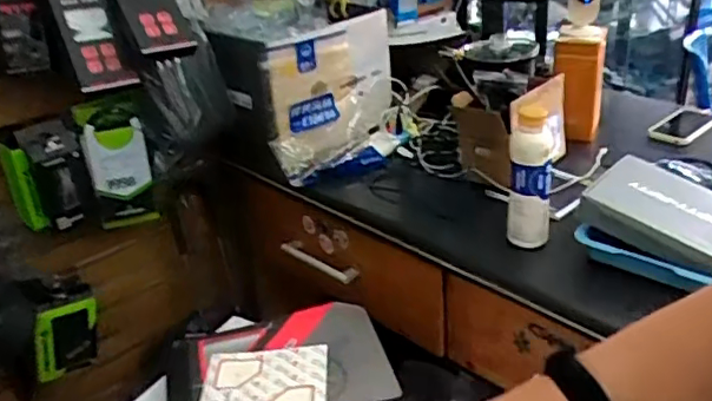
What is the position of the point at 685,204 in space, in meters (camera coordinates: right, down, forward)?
(0.479, 0.006, 0.945)

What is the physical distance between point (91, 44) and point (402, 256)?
62.4cm

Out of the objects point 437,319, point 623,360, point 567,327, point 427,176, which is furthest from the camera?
point 427,176

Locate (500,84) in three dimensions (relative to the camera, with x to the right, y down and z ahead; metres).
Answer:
(0.256, -0.205, 1.177)

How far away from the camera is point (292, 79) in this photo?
1.28m

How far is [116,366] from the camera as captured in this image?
1491mm

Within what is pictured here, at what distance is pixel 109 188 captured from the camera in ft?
4.25

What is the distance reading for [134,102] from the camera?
48.30 inches

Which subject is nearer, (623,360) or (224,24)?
(623,360)

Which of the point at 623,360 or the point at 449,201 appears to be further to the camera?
the point at 449,201

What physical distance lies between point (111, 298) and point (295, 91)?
593mm

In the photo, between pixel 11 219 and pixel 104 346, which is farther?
pixel 104 346

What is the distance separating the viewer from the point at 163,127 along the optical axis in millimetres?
1272

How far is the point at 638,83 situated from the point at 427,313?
6.201ft

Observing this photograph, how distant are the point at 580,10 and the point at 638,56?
146.5 cm

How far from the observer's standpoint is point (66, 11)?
115.1 centimetres

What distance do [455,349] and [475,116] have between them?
396 millimetres

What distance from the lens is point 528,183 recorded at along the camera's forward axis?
0.95 meters

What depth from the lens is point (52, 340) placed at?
127.6cm

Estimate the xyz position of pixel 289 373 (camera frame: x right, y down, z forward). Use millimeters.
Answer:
(-94, 251, 1009)

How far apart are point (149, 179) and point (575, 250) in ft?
2.62

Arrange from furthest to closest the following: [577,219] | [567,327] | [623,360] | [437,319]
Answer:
[437,319], [577,219], [567,327], [623,360]

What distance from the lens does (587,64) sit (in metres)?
1.28
